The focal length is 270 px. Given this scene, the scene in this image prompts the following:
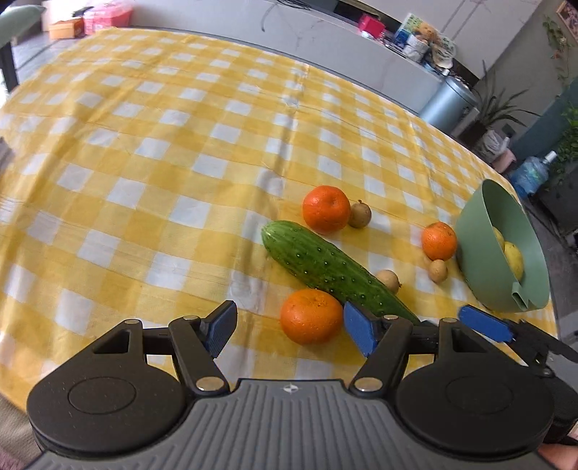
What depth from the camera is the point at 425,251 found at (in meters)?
0.281

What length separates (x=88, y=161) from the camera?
19.7 centimetres

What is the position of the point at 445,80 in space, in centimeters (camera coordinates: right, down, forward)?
(92.5, -95.7, 119.4)

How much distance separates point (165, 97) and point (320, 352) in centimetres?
32.4

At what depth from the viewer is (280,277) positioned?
21.2cm

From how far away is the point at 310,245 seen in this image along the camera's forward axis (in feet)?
0.642

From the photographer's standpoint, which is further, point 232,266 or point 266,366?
point 232,266

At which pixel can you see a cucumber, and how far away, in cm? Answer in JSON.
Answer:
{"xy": [336, 275], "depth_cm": 19.2}

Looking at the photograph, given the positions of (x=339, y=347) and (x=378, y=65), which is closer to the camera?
(x=339, y=347)

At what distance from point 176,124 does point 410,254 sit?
0.292 m

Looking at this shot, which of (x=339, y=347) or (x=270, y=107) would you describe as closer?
(x=339, y=347)

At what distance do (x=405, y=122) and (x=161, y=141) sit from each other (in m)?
0.428

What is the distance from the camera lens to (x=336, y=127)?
0.345 meters

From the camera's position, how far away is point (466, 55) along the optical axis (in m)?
1.247

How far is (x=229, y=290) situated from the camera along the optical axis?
0.192 metres

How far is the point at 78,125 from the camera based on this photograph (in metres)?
0.208

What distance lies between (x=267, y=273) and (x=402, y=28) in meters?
1.882

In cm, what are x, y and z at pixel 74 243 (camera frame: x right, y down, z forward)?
(-17.0, 0.2, 16.3)
